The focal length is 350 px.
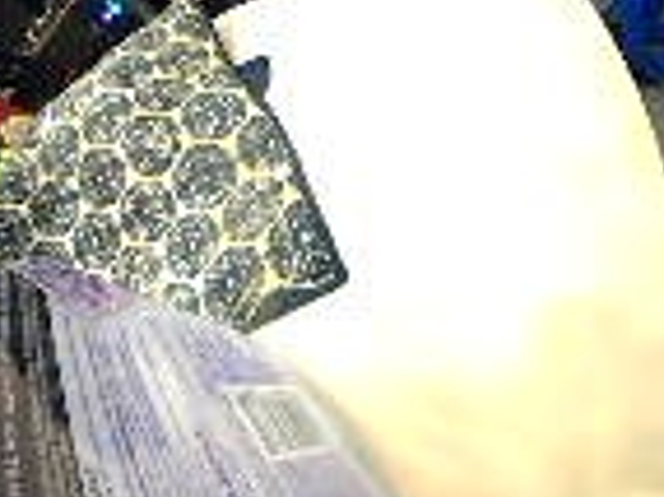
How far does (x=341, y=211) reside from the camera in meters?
0.160

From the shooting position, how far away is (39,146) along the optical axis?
0.609 feet

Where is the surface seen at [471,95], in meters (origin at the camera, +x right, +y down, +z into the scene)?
(0.061, -0.065, 0.145)

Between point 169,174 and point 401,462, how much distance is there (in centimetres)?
18.6

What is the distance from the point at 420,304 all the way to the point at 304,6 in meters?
0.243

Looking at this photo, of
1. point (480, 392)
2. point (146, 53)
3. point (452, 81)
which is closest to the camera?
point (480, 392)

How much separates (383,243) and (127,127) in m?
0.169

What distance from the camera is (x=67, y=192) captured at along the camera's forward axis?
0.617 feet

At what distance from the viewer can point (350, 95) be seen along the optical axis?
7.24 inches

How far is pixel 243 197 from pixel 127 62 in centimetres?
14.5

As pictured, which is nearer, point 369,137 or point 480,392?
point 480,392

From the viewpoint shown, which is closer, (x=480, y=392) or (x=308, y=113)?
(x=480, y=392)

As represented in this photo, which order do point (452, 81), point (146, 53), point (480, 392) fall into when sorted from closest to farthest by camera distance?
1. point (480, 392)
2. point (452, 81)
3. point (146, 53)

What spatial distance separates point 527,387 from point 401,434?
0.141 ft

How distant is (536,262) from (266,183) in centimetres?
12.5

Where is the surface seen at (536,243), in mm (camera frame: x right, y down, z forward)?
(68, -3, 113)

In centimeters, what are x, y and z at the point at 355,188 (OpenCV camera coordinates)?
(1.1, -2.7, 16.0)

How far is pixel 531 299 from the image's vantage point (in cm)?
10.7

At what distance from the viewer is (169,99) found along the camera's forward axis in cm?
19.7

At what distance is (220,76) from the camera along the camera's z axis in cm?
21.5

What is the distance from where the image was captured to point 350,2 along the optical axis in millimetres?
216

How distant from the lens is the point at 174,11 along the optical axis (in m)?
0.240

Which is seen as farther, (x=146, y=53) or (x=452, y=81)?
(x=146, y=53)
